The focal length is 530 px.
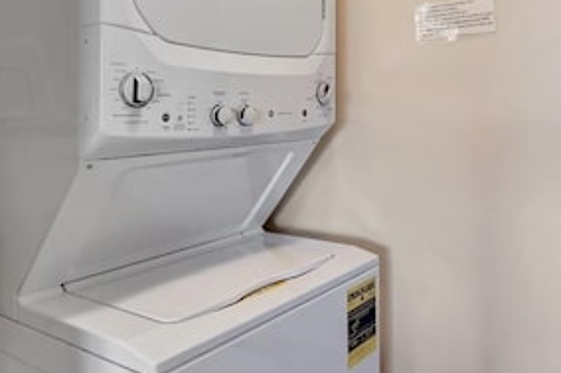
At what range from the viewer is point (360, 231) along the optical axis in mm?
1865

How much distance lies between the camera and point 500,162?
1504 mm

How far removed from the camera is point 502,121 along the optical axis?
1.48 m

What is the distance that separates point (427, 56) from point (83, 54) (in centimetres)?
101

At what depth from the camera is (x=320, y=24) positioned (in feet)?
5.09

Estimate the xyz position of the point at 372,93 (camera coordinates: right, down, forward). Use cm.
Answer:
(32, -32, 176)

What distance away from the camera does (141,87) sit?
1088 mm

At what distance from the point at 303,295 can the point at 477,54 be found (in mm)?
853

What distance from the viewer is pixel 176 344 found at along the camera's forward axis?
112 cm

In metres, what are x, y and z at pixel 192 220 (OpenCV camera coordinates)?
(-0.23, 0.08, 1.59)

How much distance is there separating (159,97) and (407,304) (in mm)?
1097

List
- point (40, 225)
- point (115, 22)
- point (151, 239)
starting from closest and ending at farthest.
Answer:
point (115, 22) < point (40, 225) < point (151, 239)

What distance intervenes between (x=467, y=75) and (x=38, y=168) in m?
1.15

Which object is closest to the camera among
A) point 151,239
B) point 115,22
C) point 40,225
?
point 115,22

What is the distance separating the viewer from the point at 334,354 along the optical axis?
4.89 feet

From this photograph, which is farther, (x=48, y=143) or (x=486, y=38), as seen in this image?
(x=486, y=38)

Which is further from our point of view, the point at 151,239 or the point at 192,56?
the point at 151,239

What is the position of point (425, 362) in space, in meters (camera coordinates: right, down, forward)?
(0.49, 0.56, 1.78)

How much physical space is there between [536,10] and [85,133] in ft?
3.90

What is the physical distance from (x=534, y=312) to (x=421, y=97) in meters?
0.72

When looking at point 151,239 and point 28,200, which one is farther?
point 151,239

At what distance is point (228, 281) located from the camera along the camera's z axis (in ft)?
4.73

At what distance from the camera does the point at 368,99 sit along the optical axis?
1.77m
